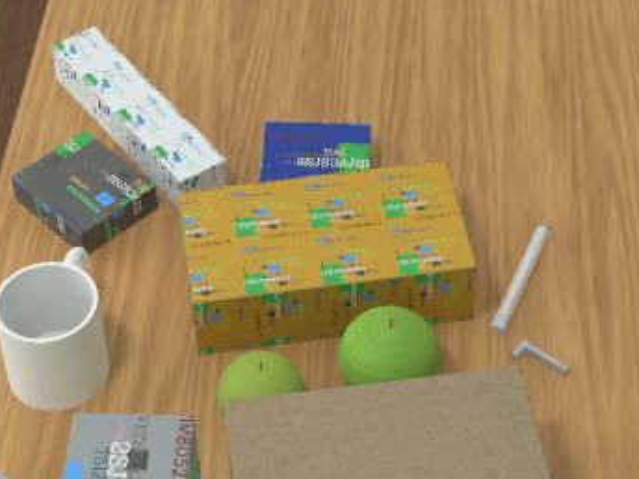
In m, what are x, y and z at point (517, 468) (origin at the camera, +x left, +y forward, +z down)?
(-0.122, 1.062, 0.142)

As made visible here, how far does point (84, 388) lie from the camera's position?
1194mm

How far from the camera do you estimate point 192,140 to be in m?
1.325

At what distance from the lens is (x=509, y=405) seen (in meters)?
1.094

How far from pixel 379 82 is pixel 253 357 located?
35.0 cm

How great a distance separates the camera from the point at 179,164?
1.307 m

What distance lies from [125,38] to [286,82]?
15.3cm

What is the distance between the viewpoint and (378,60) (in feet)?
4.729

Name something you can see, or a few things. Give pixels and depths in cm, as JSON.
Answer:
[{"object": "box", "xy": [138, 116], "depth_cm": 134.4}]

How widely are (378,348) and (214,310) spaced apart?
123 mm

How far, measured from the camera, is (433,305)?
4.033 feet

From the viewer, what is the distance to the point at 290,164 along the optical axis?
132.1 centimetres

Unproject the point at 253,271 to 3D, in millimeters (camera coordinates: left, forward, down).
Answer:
(47, 1204, 23)

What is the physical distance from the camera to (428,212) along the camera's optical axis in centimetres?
124.0
